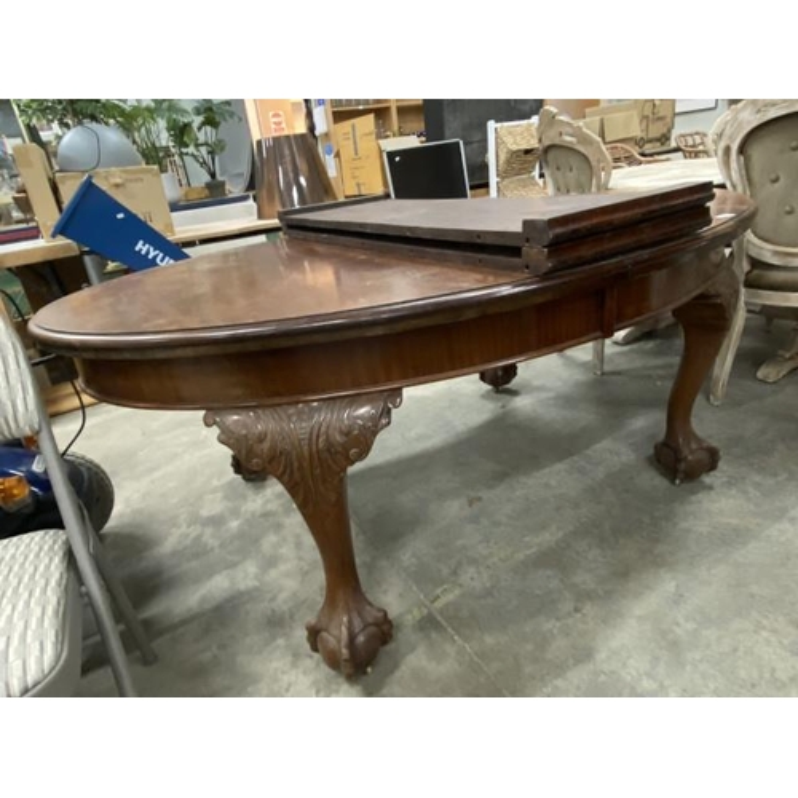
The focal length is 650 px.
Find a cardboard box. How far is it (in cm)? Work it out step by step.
Position in the image: (128, 192)
Edges: (58, 173), (168, 205)
Size in the image = sqrt((168 - 58)^2 + (205 - 173)^2) = 115 px
Physical size ≈ 43.9 cm
Depth = focal length * physical size / size in the image = 650 * 43.9 / 115 = 248.1 cm
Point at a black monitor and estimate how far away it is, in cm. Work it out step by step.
Position in the image: (428, 171)
Edges: (385, 173), (466, 171)
Size in the image = sqrt((466 - 385)^2 + (173 - 171)^2) = 81 px
Physical size ≈ 37.5 cm
Depth = focal length * physical size / size in the image = 650 * 37.5 / 81 = 300.9 cm
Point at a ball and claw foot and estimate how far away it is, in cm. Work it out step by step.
Position in the image: (350, 636)
Edges: (313, 650), (388, 618)
Size in the image = sqrt((388 - 313)^2 + (650 - 618)^2) = 82 px
Physical size ≈ 15.9 cm
Depth = focal length * physical size / size in the image = 650 * 15.9 / 82 = 126.0 cm
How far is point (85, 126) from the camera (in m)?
2.535
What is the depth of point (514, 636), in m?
1.373
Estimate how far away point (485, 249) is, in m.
1.094
